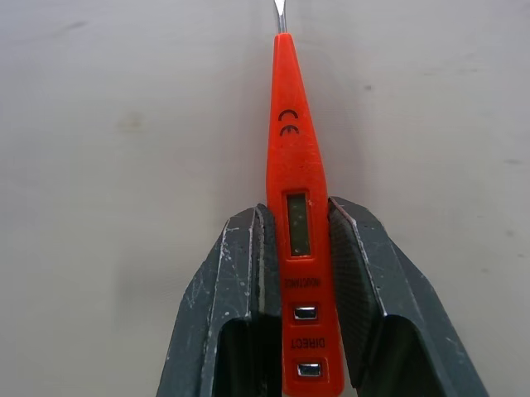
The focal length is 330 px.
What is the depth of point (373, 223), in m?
0.077
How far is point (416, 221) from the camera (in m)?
0.102
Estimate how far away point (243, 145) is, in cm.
10.9
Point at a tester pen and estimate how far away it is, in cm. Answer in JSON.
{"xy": [296, 208], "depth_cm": 9.1}
